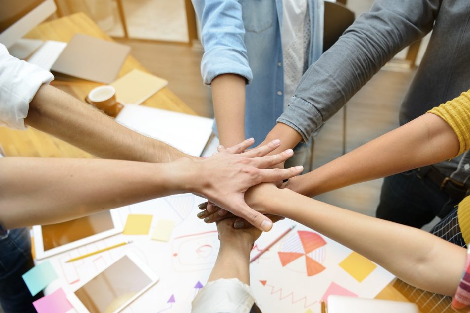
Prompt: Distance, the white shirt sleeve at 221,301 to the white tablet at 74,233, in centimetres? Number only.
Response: 53.2

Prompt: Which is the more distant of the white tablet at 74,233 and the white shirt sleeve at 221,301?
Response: white tablet

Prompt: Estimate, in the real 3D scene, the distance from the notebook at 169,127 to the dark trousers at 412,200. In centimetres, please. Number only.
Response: 76.8

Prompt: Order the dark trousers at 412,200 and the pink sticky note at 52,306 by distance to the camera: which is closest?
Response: pink sticky note

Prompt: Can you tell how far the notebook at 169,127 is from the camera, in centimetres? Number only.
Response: 132.4

